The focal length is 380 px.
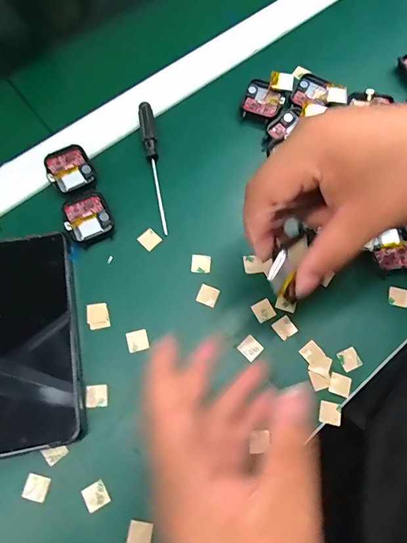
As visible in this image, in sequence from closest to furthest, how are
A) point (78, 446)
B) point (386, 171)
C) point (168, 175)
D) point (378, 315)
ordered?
point (386, 171)
point (78, 446)
point (378, 315)
point (168, 175)

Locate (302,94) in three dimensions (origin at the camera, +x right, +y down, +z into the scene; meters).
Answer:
(0.096, -0.170, 0.372)

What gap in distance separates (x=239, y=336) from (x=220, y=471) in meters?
0.118

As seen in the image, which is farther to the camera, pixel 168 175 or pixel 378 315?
pixel 168 175

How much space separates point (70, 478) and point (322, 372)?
0.644 feet

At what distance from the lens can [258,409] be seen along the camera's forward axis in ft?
0.864

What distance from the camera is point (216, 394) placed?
26.0 cm

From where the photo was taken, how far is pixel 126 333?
301 mm

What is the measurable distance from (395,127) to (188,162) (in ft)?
0.636

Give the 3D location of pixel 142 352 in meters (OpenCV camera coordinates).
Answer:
(-0.047, 0.063, 0.297)

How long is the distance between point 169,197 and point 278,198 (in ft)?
0.486

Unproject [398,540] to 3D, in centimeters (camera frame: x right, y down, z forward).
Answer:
(12.1, 16.6, 23.8)

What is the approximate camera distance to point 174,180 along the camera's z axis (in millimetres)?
347

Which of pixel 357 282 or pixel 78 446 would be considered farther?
pixel 357 282

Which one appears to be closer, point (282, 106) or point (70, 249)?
point (70, 249)

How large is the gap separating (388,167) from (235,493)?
182 millimetres

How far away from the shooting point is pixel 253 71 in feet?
1.279

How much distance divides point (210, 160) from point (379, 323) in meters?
0.203

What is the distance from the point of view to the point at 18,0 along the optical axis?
866 millimetres

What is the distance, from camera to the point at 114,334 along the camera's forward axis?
0.300 m

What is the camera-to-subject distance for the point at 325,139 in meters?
0.200

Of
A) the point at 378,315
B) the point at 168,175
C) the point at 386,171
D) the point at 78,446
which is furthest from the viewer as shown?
the point at 168,175

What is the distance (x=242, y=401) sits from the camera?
262 mm
